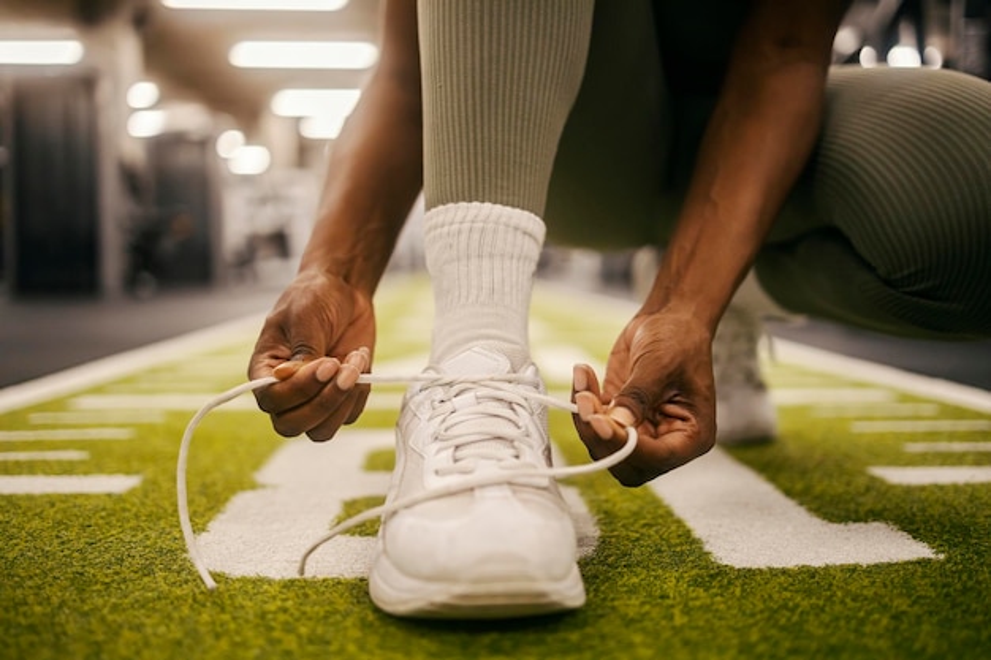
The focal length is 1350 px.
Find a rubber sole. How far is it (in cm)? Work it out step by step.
Pixel: (470, 595)
Edge pixels: (369, 592), (584, 599)
Span in pixels = √((584 − 369)² + (599 − 592)²) = 215 px
Real span ≈ 10.8 cm
Depth = focal length × real span / span in pixels = 1350 × 10.8 / 215 = 67.8 cm
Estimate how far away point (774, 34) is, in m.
0.90
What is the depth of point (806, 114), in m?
0.89
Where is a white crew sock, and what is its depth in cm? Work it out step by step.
Pixel: (482, 277)
Edge pixels: (482, 203), (482, 344)
Span in pixels = 344 − 203 = 141 px
Real span ≈ 8.2 cm
Depth = focal length × real span / span in pixels = 1350 × 8.2 / 141 = 78.5 cm
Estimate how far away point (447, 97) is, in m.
0.79
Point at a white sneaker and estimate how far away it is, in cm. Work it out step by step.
Pixel: (483, 519)
Edge pixels: (474, 348), (477, 618)
Span in pixels = √((477 − 474)² + (618 − 348)²) = 270 px
Real span ≈ 13.9 cm
Depth = focal length × real span / span in pixels = 1350 × 13.9 / 270 = 69.5 cm
